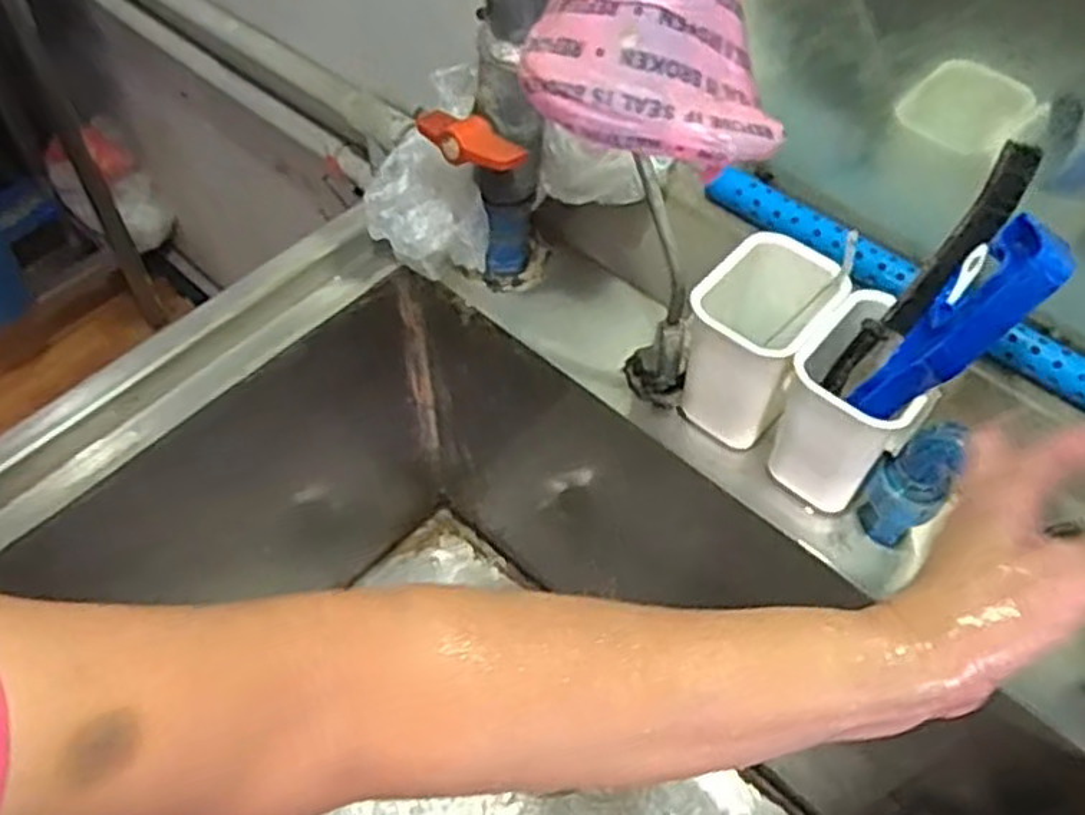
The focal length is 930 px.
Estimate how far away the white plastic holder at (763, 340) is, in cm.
59.1
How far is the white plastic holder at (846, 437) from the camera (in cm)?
56.5
